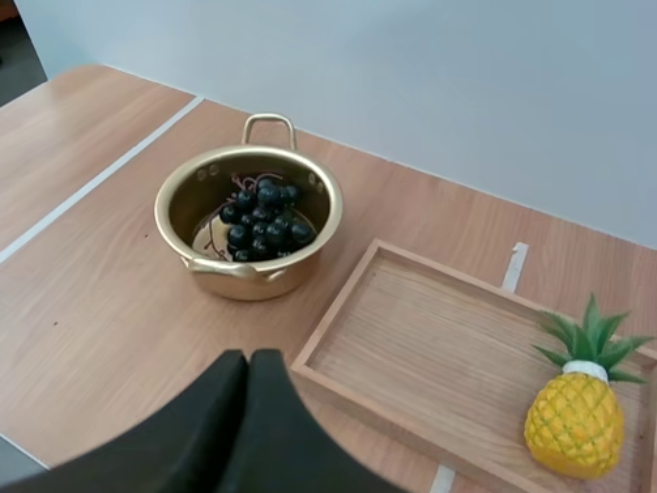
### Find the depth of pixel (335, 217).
As far as I can tell, pixel (335, 217) is 0.434 m from the camera.

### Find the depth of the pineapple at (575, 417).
As far as I can tell, the pineapple at (575, 417) is 0.331 m from the camera.

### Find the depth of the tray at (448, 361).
As far as I can tell, the tray at (448, 361) is 0.418 m from the camera.

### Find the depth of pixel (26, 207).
As far as I can tell, pixel (26, 207) is 0.527 m from the camera.

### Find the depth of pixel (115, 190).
As far as I can tell, pixel (115, 190) is 0.551 m from the camera.

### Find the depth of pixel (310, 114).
As far as I can tell, pixel (310, 114) is 0.618 m from the camera.

